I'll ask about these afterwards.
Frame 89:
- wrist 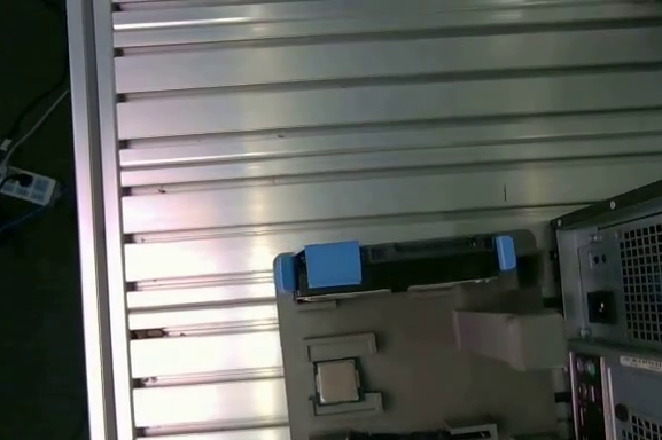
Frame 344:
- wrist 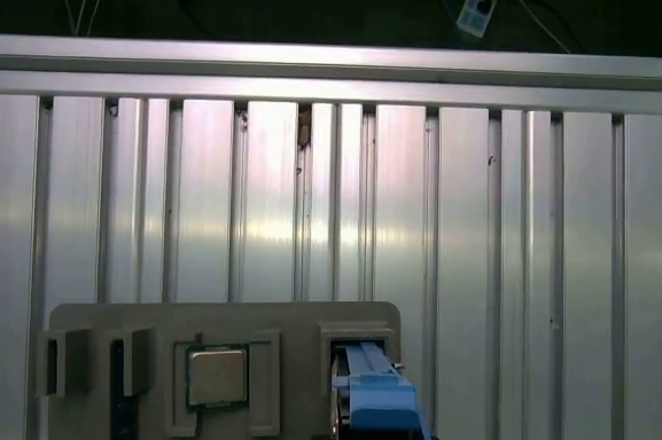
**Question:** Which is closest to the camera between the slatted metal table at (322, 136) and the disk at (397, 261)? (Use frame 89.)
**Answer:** The disk

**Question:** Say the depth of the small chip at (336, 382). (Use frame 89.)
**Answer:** 35.7 centimetres

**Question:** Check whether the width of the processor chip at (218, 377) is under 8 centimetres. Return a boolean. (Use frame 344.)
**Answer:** True

